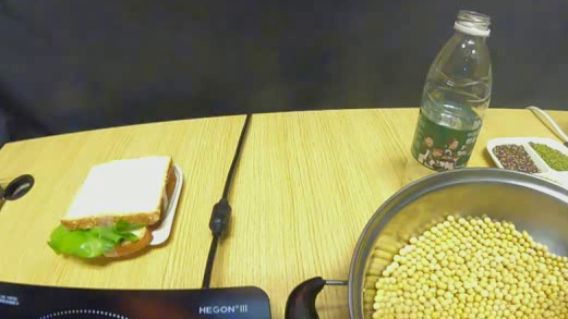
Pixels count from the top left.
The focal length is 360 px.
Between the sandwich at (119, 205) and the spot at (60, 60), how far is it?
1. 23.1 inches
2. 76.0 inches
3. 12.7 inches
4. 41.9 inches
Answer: 3
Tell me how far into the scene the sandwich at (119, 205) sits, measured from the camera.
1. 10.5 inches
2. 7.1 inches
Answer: 2
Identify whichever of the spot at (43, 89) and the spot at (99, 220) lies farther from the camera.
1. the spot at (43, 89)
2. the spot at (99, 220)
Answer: 1
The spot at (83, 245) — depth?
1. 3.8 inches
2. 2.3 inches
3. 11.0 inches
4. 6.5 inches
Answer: 4
